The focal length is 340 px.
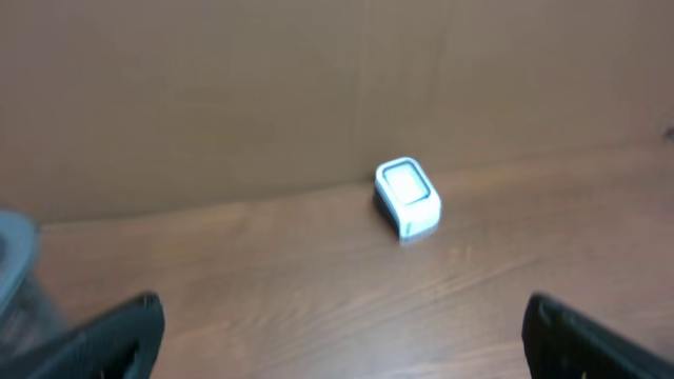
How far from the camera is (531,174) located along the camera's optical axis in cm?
77.4

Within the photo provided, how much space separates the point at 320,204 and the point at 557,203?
1.618 feet

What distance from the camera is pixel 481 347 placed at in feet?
1.622

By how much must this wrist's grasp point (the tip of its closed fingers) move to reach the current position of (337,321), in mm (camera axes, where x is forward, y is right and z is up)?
(428, 0, -167)

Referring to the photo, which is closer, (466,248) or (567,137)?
(466,248)

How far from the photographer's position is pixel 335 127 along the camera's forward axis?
64.3cm

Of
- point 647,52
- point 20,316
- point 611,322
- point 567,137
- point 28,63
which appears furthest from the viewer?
point 567,137

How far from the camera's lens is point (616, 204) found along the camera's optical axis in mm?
706

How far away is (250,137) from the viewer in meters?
0.625

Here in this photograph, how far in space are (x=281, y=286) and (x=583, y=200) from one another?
64.3 centimetres

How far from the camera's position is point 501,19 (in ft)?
1.828

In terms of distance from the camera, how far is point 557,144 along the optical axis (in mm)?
783

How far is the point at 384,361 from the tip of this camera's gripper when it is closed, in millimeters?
443

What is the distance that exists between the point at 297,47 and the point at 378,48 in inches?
5.17

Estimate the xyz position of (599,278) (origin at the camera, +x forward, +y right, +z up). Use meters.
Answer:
(0.578, 0.447, -0.150)

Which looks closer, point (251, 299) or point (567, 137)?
point (251, 299)

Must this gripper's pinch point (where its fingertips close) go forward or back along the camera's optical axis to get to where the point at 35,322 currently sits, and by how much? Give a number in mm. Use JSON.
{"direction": "forward", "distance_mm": 205}

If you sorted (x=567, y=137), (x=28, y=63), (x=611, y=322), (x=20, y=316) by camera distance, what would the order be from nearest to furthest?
1. (x=20, y=316)
2. (x=28, y=63)
3. (x=611, y=322)
4. (x=567, y=137)

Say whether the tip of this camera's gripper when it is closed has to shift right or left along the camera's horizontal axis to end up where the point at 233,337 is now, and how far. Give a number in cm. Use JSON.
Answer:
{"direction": "left", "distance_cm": 15.5}

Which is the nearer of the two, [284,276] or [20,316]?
[20,316]

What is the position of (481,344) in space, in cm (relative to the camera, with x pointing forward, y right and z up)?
(49.7, 21.0, -22.5)

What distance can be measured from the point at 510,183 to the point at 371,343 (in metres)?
0.479

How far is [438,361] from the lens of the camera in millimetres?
481

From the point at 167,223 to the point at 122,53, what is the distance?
316mm

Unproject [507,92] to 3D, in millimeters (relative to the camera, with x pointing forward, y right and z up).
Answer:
(658, 326, 191)

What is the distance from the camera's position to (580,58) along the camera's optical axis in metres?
0.636

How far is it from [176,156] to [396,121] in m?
0.416
